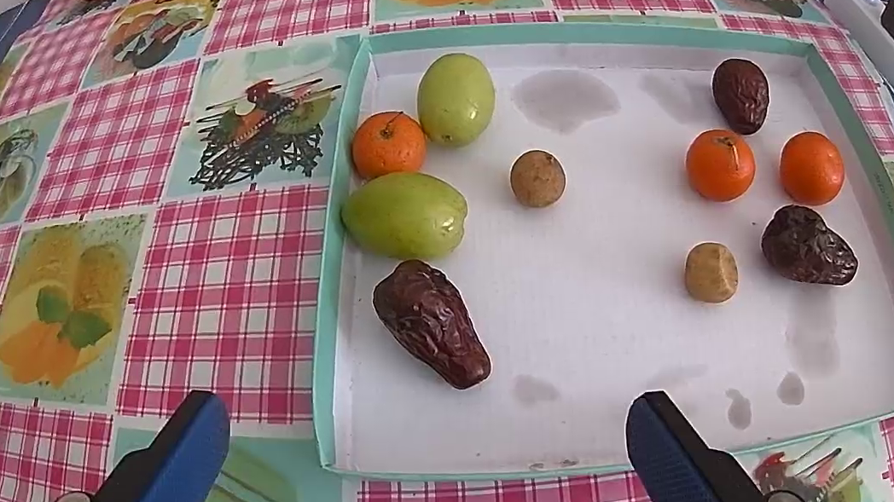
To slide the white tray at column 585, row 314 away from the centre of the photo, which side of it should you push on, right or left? left
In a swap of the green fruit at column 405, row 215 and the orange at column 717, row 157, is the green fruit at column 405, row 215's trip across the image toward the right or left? right
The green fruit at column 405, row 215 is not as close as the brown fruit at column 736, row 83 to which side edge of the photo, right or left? right
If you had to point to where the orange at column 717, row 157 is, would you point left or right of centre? right
